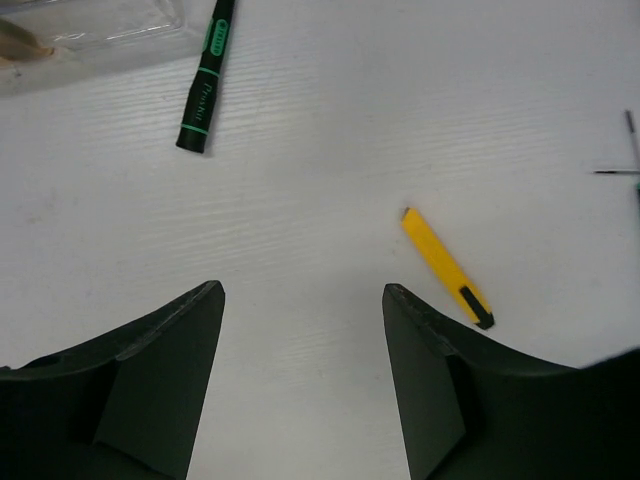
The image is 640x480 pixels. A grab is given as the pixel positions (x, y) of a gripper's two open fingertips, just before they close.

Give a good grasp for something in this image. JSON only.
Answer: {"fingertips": [[425, 288], [469, 254]]}

